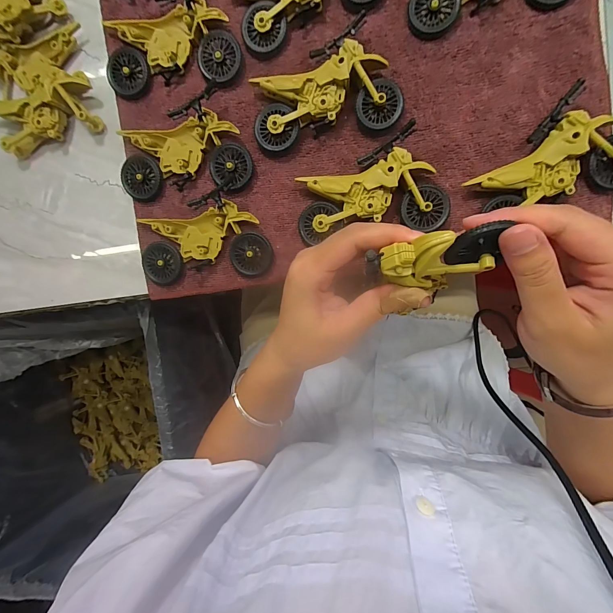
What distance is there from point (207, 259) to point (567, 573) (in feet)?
0.989

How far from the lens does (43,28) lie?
0.942 feet

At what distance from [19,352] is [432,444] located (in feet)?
2.118

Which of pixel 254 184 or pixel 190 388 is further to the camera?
pixel 190 388

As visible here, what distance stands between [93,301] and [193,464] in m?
0.190

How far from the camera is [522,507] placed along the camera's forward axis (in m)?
0.185

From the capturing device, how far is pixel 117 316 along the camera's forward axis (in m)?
0.410

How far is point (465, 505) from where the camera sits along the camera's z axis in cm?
18.9

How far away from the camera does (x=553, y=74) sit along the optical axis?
0.241 meters

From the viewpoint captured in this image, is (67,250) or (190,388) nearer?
(67,250)

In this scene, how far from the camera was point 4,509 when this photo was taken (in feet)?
1.834

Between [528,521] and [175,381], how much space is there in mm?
411

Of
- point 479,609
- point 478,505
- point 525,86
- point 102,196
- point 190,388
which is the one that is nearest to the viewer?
point 479,609

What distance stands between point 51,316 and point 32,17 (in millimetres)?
309

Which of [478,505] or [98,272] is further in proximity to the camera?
[98,272]

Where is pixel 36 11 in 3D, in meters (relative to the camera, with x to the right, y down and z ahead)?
(-0.230, -0.251, 0.268)

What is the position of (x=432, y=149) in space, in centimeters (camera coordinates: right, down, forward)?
(10.2, -12.7, 25.6)

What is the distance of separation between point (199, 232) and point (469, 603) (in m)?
0.298

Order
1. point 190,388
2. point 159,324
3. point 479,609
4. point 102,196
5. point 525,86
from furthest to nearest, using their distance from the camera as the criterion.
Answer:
1. point 190,388
2. point 159,324
3. point 102,196
4. point 525,86
5. point 479,609

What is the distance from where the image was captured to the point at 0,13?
0.264 meters

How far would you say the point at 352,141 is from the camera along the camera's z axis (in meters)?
0.262

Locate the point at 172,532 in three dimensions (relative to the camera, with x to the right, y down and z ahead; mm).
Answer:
(-79, 132, 181)

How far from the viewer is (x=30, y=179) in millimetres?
301
